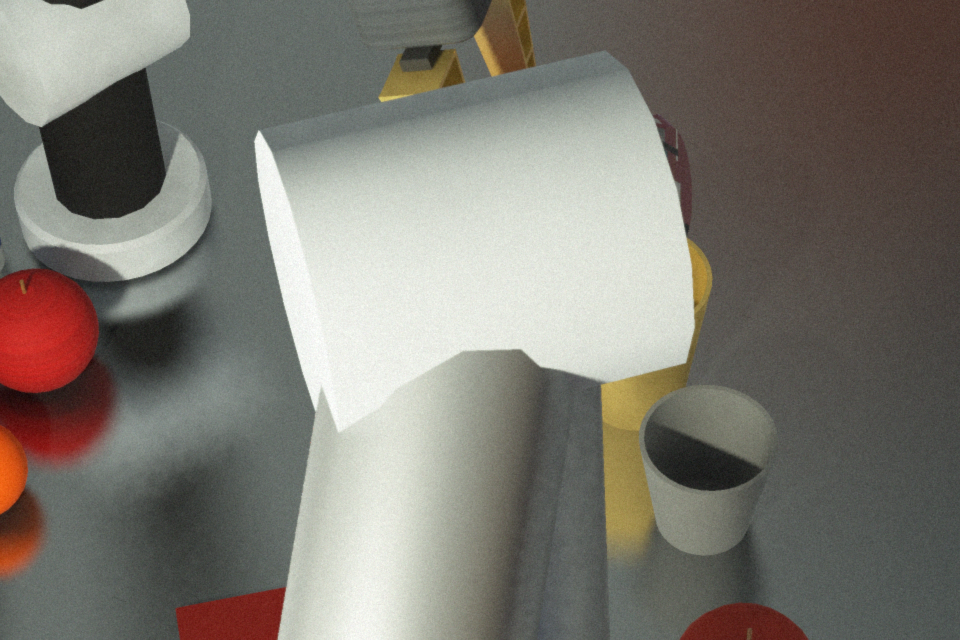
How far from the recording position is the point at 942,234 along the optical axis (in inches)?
57.45

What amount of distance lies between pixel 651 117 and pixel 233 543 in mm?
681

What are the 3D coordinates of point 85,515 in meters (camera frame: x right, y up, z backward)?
(-0.235, -0.117, -1.332)

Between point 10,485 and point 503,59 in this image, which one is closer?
point 503,59

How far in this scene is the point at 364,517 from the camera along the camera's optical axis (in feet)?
2.242

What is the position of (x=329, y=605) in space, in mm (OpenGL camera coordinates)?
(-46, -88, -685)

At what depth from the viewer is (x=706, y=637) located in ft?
3.879

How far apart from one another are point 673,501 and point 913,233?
313 mm

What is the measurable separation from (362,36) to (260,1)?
0.707 m

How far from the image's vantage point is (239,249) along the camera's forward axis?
146.9 centimetres

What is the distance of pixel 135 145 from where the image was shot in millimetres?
1409

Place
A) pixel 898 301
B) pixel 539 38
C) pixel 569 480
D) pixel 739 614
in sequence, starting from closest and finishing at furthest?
pixel 569 480 → pixel 739 614 → pixel 898 301 → pixel 539 38

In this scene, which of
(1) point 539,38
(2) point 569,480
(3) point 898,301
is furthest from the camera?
(1) point 539,38

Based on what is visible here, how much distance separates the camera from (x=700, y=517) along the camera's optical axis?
4.131ft

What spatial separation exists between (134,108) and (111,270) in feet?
0.373

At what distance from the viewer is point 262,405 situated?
54.43 inches

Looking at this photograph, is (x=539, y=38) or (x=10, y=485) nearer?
(x=10, y=485)

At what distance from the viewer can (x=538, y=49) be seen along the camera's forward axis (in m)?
1.587

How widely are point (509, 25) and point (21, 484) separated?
476 millimetres

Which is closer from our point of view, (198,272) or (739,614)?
(739,614)

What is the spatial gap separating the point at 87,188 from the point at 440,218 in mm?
783

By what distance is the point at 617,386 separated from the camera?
4.342ft

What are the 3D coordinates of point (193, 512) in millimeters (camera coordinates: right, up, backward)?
(-171, -115, -1331)
